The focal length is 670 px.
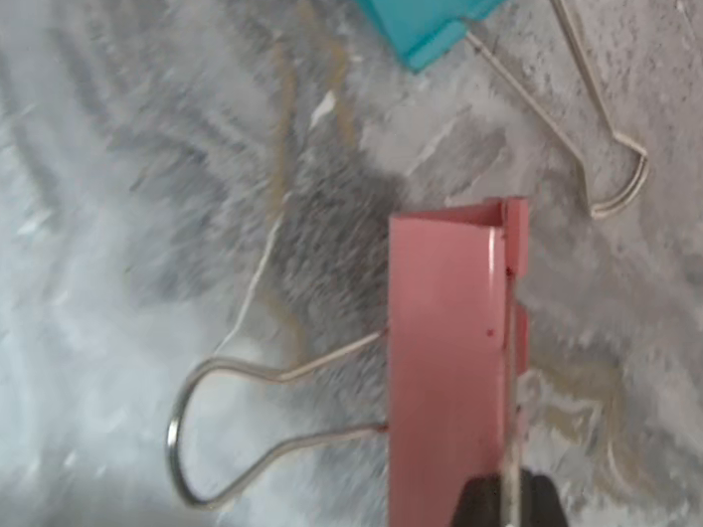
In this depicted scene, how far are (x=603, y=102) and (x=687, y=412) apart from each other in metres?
0.08

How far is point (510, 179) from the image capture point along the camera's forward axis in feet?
0.48

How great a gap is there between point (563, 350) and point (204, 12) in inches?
4.06

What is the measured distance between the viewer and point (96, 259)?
139mm

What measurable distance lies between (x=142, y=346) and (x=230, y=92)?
0.155 ft

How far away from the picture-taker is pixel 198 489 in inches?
5.92

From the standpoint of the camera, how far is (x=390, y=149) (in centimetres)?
14.1

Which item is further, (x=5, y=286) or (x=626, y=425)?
(x=626, y=425)

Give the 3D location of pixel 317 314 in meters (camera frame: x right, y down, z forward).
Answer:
(-0.005, 0.009, 0.146)

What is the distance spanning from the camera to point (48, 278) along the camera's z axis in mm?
138

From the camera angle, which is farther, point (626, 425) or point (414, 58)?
point (626, 425)

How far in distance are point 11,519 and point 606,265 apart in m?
0.12

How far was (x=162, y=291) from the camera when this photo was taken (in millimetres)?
141

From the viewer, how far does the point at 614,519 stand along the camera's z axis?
0.17 meters

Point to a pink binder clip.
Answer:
[448,367]

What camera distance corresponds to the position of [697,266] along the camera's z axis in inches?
6.16

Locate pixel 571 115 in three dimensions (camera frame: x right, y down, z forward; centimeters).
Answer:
(5.0, -3.1, 14.4)
